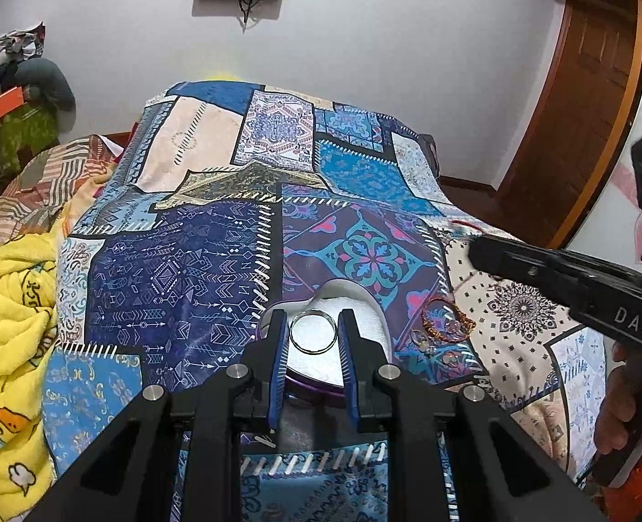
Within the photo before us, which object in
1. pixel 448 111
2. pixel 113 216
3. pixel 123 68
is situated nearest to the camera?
pixel 113 216

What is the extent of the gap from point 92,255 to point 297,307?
0.24 metres

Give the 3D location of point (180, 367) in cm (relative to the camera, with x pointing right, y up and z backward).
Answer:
(-10.0, -7.8, -17.3)

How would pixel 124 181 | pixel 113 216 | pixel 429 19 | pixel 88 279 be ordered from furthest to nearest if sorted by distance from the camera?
pixel 429 19, pixel 124 181, pixel 113 216, pixel 88 279

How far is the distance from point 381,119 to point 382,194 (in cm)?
34.8

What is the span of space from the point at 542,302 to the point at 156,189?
0.59 metres

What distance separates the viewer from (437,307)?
0.28 metres

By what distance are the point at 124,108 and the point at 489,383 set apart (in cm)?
169.8

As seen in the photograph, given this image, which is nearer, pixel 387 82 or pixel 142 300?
pixel 142 300

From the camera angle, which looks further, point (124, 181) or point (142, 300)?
point (124, 181)

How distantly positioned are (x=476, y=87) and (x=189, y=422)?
1998mm

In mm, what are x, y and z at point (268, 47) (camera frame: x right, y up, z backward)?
(-247, 1014, -1033)

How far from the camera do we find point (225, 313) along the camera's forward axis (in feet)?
0.68

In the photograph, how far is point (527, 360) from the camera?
235mm

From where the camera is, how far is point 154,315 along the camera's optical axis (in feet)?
0.67

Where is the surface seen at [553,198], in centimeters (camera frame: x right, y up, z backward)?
(157.9, 39.9, -136.7)

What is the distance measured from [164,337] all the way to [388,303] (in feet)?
0.68

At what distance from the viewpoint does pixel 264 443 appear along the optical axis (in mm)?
151

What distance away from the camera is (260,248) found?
263mm

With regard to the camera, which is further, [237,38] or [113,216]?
[237,38]

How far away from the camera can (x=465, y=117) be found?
1496 mm

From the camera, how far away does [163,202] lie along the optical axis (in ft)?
1.01

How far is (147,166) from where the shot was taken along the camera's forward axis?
398 millimetres
